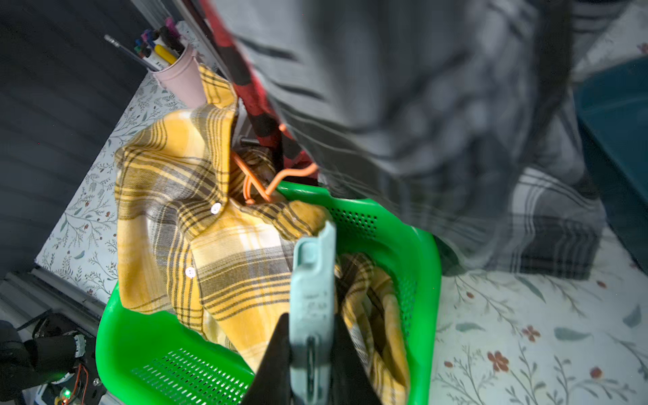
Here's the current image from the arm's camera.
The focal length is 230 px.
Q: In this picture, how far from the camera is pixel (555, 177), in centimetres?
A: around 20 cm
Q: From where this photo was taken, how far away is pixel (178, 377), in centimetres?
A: around 28 cm
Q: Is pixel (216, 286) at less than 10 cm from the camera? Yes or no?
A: no
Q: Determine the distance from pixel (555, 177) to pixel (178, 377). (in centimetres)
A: around 45 cm
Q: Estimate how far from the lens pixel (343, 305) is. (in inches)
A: around 9 in
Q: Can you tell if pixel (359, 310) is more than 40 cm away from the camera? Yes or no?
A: no
